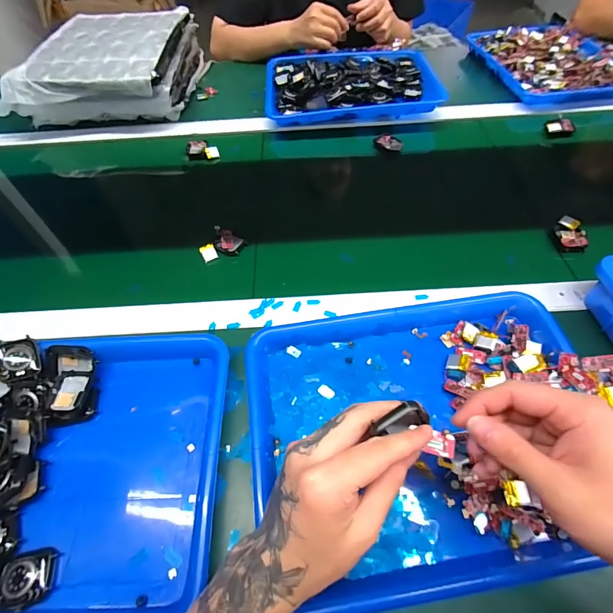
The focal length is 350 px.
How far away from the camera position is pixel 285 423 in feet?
1.148

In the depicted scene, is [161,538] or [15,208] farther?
[15,208]

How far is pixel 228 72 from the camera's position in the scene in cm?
80.2

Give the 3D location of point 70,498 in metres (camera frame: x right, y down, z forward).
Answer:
(-0.216, 0.176, 0.324)

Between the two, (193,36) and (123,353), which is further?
(193,36)

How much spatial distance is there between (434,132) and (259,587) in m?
0.756

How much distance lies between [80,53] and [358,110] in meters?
0.517

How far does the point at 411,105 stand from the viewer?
0.631m

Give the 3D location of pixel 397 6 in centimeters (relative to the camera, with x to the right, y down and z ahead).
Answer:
(21.9, -72.2, 84.9)

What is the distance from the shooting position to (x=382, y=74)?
2.325 feet

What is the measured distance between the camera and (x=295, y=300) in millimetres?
441

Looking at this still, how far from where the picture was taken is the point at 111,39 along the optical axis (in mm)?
657

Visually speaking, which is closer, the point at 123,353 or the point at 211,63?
the point at 123,353

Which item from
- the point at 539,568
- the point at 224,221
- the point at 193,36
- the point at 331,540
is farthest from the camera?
the point at 224,221

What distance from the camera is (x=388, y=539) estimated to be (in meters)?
0.297

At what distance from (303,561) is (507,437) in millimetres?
143

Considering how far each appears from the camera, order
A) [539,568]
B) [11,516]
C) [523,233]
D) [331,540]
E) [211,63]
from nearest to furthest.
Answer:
1. [331,540]
2. [539,568]
3. [11,516]
4. [523,233]
5. [211,63]

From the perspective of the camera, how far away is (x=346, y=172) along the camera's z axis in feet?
3.643

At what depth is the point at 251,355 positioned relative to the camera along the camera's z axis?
370mm

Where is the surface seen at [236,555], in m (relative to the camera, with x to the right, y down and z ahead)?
(-0.046, 0.163, 0.230)

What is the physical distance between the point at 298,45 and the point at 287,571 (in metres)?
0.922

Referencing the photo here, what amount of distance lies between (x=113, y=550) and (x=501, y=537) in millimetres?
325

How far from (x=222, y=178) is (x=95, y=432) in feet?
2.522
